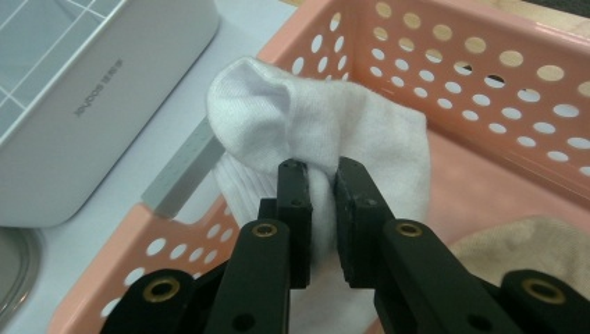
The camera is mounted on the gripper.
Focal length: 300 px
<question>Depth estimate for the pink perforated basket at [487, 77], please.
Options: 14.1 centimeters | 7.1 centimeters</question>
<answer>14.1 centimeters</answer>
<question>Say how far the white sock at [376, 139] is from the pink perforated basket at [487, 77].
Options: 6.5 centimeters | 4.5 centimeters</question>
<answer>6.5 centimeters</answer>
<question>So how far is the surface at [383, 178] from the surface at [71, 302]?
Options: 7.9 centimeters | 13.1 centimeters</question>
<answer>13.1 centimeters</answer>
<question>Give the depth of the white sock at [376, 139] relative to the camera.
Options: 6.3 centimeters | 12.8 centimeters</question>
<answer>12.8 centimeters</answer>
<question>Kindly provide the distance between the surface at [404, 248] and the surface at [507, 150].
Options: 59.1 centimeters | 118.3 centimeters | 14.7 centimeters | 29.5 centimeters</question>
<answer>14.7 centimeters</answer>
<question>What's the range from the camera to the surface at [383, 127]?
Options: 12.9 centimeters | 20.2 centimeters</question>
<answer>12.9 centimeters</answer>
